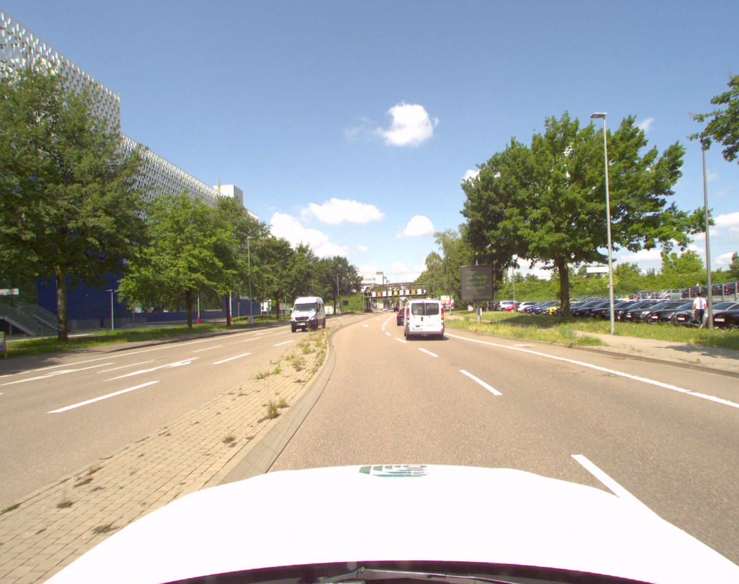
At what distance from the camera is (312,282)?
7329 cm

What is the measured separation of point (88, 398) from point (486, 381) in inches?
321

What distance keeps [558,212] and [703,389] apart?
788 inches

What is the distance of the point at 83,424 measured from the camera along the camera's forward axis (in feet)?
21.0

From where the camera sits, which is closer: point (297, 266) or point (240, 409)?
point (240, 409)

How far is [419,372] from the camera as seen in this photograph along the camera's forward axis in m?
9.88

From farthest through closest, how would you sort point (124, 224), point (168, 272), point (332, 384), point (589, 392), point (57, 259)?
point (168, 272), point (124, 224), point (57, 259), point (332, 384), point (589, 392)

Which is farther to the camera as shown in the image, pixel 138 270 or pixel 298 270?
pixel 298 270

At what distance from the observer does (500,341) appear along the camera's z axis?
19.4 meters

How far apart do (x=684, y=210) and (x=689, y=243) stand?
5.73 meters

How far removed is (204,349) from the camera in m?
21.1

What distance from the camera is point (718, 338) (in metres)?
13.5

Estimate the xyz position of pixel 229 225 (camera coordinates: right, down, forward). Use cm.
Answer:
(-1477, -691, 4527)

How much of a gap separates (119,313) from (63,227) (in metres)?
28.8

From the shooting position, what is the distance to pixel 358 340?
21.0 meters

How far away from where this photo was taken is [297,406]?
6.07 meters

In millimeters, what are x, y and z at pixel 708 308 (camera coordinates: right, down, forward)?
(15184, 737, 18024)

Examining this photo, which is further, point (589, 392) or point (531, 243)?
point (531, 243)

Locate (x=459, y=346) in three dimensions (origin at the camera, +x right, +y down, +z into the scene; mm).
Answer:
(3679, 2188, 16656)

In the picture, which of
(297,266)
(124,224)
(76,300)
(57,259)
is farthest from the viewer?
(297,266)

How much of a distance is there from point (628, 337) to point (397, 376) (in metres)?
12.9

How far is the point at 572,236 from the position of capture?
24.5 metres

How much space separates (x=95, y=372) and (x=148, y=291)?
29.7m
